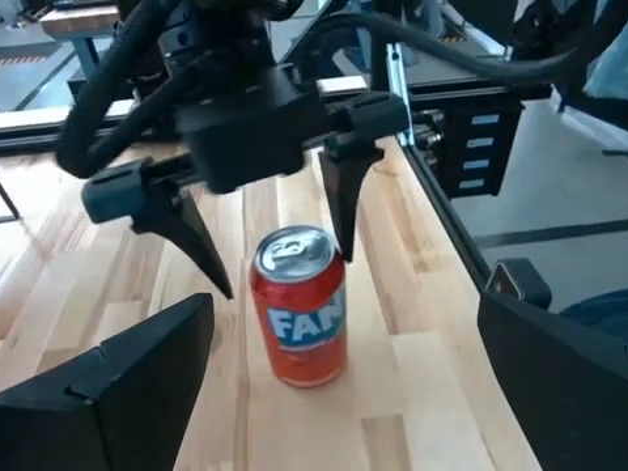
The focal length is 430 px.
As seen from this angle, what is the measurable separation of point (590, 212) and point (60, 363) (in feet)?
6.53

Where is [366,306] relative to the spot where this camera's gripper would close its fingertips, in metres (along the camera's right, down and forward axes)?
(0.040, 0.047, 0.287)

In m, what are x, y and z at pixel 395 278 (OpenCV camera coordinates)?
(0.081, 0.042, 0.422)

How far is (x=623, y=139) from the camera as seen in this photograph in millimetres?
2216

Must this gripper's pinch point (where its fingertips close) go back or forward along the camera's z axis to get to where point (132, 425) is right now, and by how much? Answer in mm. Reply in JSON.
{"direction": "back", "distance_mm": 42}

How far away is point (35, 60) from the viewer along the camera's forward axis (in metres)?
3.80

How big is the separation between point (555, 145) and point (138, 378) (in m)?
2.56

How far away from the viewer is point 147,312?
40.9 cm

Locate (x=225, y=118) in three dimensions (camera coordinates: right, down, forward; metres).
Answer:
(-0.036, -0.048, 0.174)

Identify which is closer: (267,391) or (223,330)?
(267,391)

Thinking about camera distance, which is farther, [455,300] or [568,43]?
[568,43]

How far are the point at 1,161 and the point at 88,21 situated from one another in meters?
1.11

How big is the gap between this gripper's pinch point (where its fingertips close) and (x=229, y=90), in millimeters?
125

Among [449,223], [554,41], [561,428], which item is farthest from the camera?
[554,41]

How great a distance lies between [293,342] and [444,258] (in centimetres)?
21.6

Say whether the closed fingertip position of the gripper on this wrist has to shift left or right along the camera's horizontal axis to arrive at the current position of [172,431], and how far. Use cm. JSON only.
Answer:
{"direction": "left", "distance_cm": 3.7}

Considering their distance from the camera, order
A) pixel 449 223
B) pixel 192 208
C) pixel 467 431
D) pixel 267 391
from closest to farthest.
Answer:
pixel 192 208 → pixel 467 431 → pixel 267 391 → pixel 449 223

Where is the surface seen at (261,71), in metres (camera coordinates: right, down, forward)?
(-0.024, -0.075, 0.195)

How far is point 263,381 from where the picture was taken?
13.57 inches

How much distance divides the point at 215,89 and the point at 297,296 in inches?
5.15

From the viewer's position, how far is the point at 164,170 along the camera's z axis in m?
0.24

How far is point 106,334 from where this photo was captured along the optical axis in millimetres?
391

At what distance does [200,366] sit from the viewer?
9.7cm

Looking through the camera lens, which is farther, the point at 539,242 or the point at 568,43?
the point at 539,242

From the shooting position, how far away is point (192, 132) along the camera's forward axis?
0.569 ft

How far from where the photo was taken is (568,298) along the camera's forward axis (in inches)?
56.48

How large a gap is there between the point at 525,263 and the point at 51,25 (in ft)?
5.78
